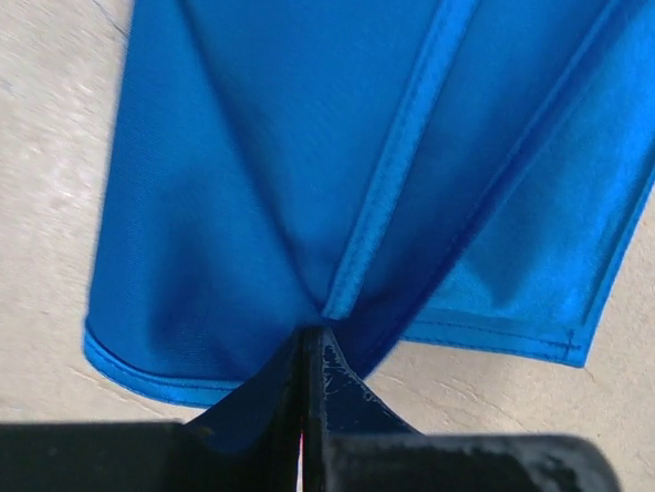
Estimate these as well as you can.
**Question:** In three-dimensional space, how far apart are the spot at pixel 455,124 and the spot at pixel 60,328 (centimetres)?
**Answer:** 14 cm.

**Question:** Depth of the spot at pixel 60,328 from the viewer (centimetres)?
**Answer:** 15 cm.

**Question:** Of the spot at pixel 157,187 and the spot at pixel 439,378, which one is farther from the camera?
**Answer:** The spot at pixel 439,378.

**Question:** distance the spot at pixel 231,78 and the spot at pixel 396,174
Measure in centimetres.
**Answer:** 5 cm.

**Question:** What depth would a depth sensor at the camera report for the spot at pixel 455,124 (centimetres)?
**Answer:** 13 cm.

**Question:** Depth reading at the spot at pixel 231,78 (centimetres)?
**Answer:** 12 cm.

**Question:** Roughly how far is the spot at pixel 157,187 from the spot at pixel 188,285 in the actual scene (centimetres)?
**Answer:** 3 cm.

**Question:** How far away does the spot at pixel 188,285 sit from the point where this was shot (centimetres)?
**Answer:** 14 cm.

